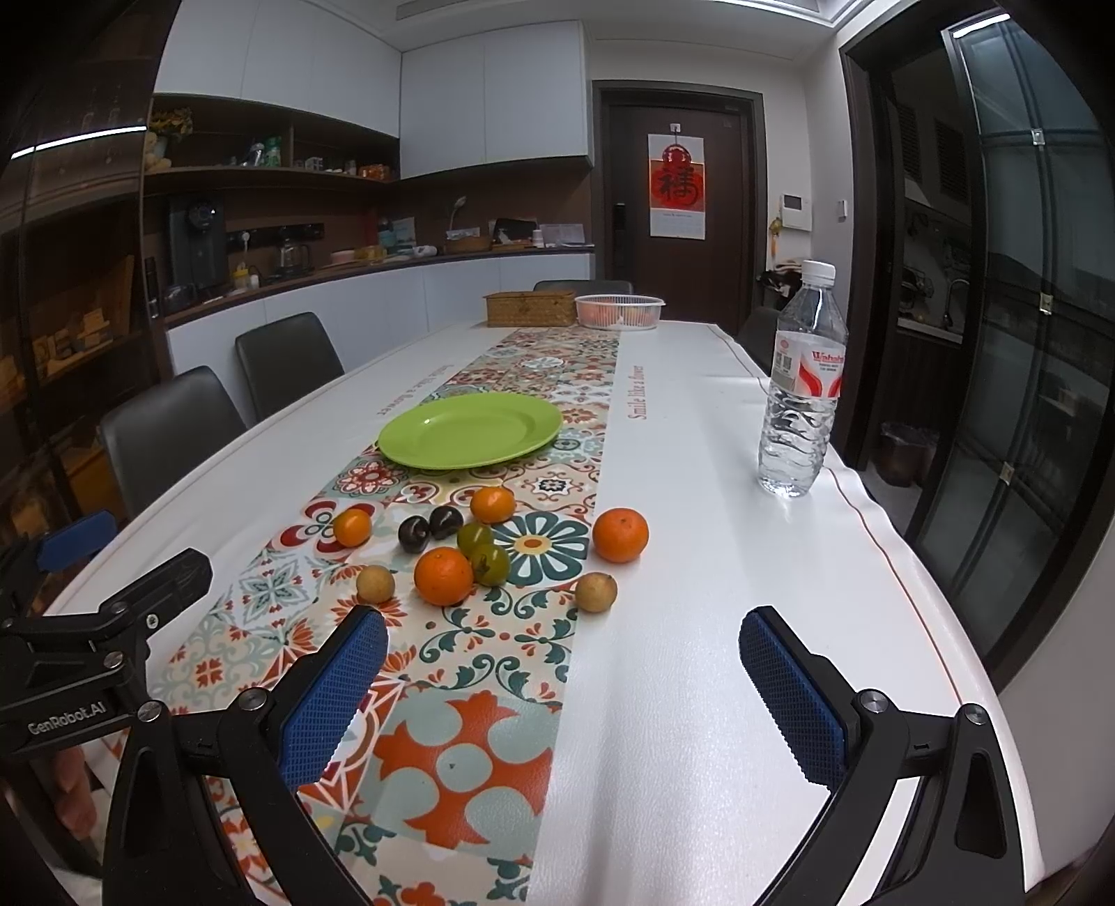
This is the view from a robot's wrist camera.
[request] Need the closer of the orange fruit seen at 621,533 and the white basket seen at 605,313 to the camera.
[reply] The orange fruit.
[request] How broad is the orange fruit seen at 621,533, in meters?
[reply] Approx. 0.039 meters.
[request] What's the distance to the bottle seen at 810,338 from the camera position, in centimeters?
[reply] Approx. 30.4 centimeters.
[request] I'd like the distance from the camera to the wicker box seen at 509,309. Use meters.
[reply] Approx. 1.178 meters.
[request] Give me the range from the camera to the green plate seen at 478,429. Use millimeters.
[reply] Approx. 514 millimeters.
